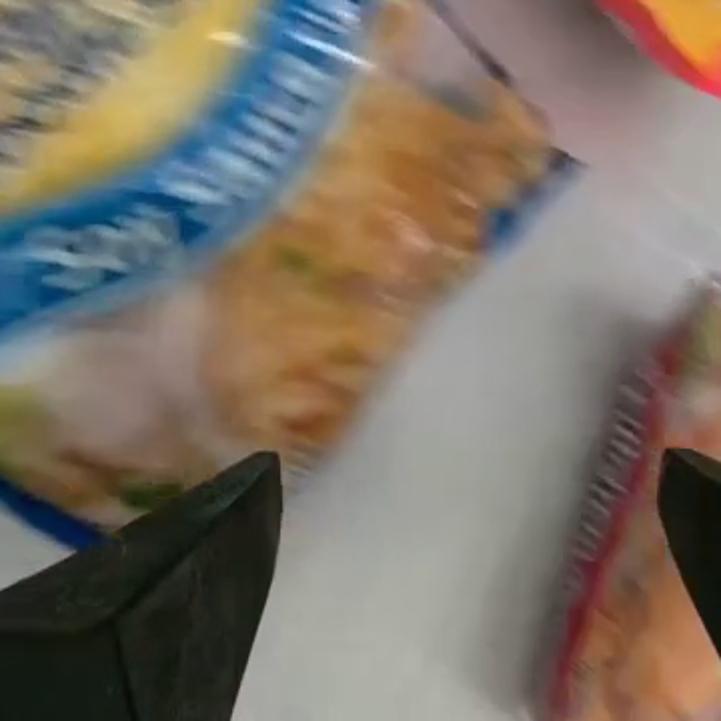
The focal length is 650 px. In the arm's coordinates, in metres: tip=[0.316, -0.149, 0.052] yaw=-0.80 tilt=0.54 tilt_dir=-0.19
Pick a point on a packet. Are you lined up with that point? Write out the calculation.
Packet: at (131, 141)
Going straight down, the gripper lands at: (360, 436)
Offset right in the image: about -0.052 m
Offset up in the image: about 0.054 m
Image right, in the arm's axes = (cos(yaw), sin(yaw)) = (cos(-0.80), sin(-0.80)) = (0.697, -0.717)
Image up, in the arm's axes = (-sin(yaw), cos(yaw)) = (0.717, 0.697)
Move = offset right * image right + offset up * image up = -0.052 * (0.697, -0.717) + 0.054 * (0.717, 0.697) = (0.002, 0.075) m
Goal = tip + move = (0.316, -0.149) + (0.002, 0.075) = (0.318, -0.074) m
Length of the move = sqrt(0.002^2 + 0.075^2) = 0.075 m
Lined up (within 0.02 m)? 0.075 >= 0.02, so no
